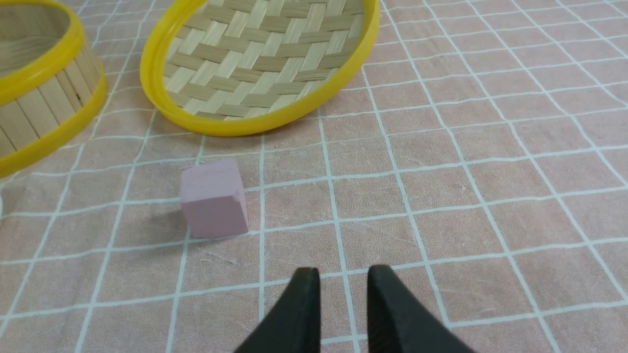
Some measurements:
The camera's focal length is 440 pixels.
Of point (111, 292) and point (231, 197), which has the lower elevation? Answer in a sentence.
Of point (111, 292) and point (231, 197), point (111, 292) is lower.
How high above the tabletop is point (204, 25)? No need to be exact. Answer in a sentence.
Point (204, 25) is 3 cm above the tabletop.
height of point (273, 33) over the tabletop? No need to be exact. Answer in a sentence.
Point (273, 33) is 3 cm above the tabletop.
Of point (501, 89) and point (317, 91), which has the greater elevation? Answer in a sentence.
Of point (501, 89) and point (317, 91), point (317, 91) is higher.
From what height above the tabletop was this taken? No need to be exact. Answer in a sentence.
The camera is 21 cm above the tabletop.
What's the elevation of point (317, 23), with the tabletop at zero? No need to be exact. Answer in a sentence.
Measured up from the tabletop, point (317, 23) is at 4 cm.
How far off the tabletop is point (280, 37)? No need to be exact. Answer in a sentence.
Point (280, 37) is 3 cm above the tabletop.
